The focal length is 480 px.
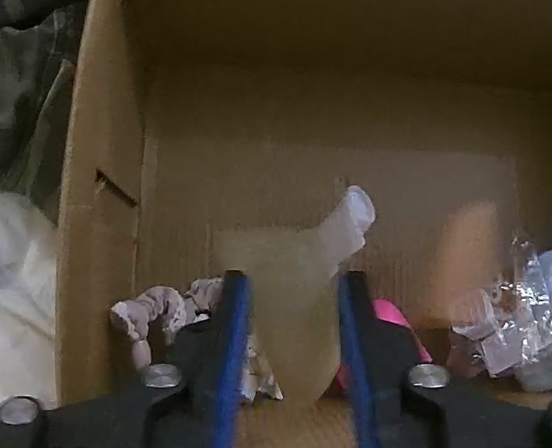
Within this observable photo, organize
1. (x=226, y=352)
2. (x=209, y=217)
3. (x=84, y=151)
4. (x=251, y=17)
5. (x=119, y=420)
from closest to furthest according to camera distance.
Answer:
1. (x=119, y=420)
2. (x=226, y=352)
3. (x=84, y=151)
4. (x=251, y=17)
5. (x=209, y=217)

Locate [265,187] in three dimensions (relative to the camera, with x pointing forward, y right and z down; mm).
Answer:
(244, -5, -19)

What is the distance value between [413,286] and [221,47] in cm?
15.8

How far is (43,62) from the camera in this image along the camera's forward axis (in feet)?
0.706

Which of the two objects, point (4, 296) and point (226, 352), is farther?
point (4, 296)

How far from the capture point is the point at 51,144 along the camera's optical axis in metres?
0.223

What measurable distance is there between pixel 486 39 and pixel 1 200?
0.900ft

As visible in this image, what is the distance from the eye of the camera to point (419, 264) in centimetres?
24.6

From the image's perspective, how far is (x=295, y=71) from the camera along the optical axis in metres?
0.253

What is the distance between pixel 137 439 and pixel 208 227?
6.87 inches

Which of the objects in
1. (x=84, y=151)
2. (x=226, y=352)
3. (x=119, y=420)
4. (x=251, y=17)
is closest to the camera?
(x=119, y=420)

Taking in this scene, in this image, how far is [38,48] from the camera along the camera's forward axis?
0.214 m

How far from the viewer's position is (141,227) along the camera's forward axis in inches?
9.26

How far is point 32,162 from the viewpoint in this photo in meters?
0.227

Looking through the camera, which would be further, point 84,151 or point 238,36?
point 238,36

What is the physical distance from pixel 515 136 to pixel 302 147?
0.133 metres

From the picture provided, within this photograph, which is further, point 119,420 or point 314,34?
point 314,34

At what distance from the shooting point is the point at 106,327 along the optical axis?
0.580ft

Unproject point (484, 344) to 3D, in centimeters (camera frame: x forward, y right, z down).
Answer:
(20.9, 9.8, 6.0)

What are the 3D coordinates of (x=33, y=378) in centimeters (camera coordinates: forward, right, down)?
(20.7, -11.8, 7.9)

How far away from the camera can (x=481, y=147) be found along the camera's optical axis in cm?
25.9

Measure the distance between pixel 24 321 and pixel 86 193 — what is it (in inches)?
4.30

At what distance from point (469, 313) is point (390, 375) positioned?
0.166 m
